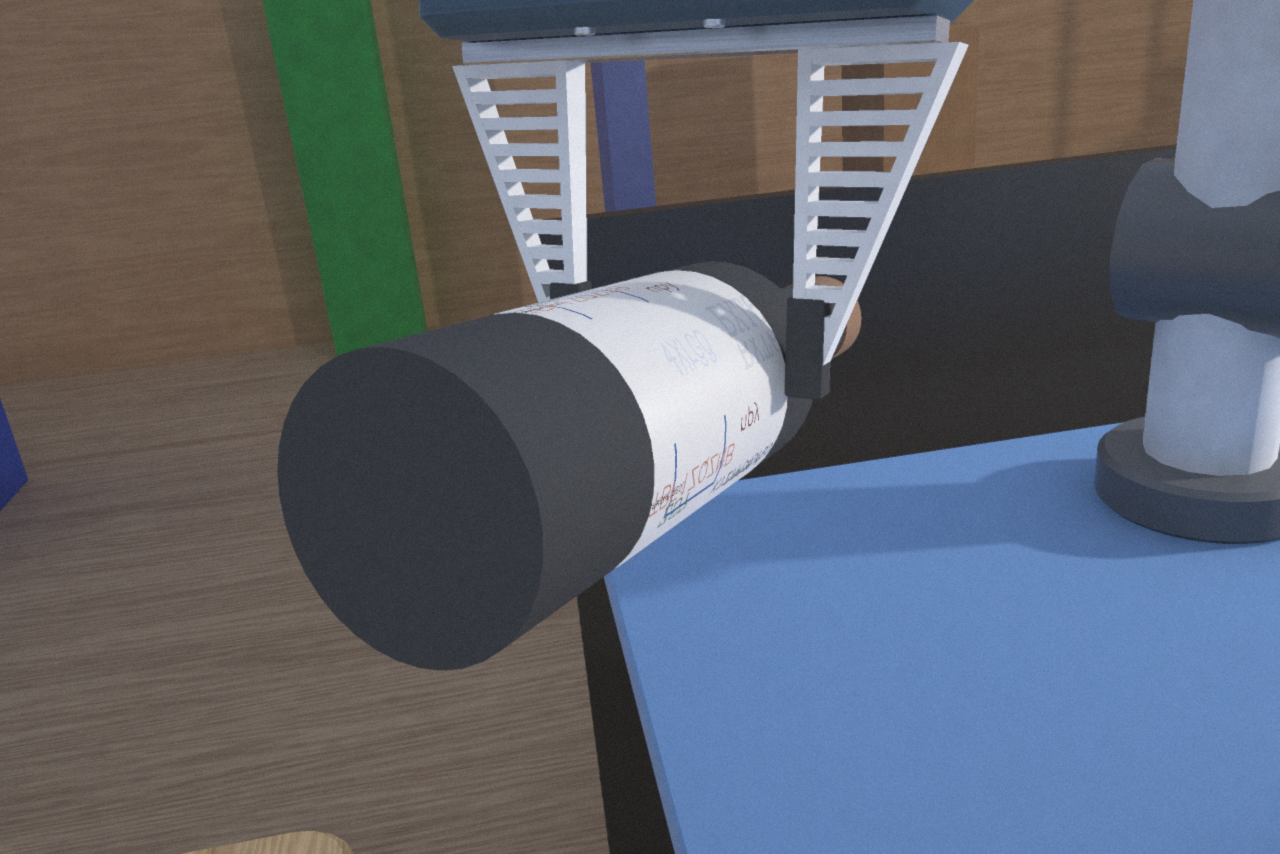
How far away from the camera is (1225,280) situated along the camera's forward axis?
1.973 feet

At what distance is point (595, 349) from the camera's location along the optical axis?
0.206m

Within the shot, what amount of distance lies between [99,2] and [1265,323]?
3.107m

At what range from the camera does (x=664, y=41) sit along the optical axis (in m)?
0.258

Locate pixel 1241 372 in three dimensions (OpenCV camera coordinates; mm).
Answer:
(358, -32, 628)

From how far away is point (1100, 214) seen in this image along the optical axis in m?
0.961

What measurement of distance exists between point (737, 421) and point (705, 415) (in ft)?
0.057

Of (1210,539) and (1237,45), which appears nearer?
(1237,45)

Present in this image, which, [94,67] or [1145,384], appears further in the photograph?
[94,67]

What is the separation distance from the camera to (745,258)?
3.027 feet

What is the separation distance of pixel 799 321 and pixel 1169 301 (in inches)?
18.33

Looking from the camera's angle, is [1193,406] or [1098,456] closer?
[1193,406]

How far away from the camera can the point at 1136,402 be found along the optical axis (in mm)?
1042

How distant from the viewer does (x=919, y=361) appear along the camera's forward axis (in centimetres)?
98.7

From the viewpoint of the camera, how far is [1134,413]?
104.7cm

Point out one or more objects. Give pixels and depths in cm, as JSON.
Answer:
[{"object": "bottle", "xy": [529, 452], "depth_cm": 17.4}]

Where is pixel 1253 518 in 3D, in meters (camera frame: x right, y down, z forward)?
(0.369, 0.055, 0.634)

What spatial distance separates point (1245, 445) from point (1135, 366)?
1.322 ft
